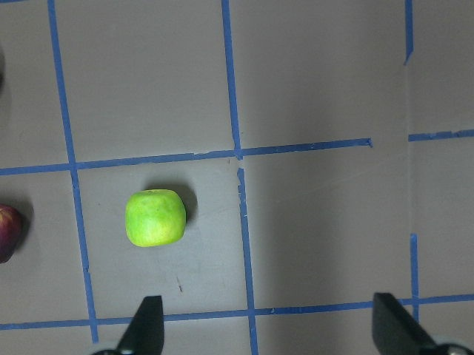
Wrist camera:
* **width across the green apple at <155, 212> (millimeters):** 75
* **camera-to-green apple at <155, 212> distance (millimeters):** 424
